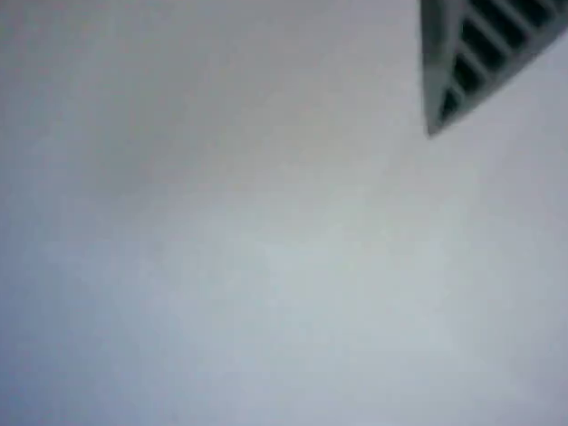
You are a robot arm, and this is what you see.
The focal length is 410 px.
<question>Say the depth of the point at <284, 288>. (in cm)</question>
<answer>15.9 centimeters.</answer>
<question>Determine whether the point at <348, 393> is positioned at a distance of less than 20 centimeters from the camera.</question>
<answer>Yes.</answer>
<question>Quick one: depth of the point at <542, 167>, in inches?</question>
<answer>6.6 inches.</answer>
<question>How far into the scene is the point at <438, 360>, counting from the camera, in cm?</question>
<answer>15.1 centimeters.</answer>
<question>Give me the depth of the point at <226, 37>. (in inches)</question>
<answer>7.3 inches.</answer>
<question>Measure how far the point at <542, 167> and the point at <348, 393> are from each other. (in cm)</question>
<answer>12.0 centimeters.</answer>
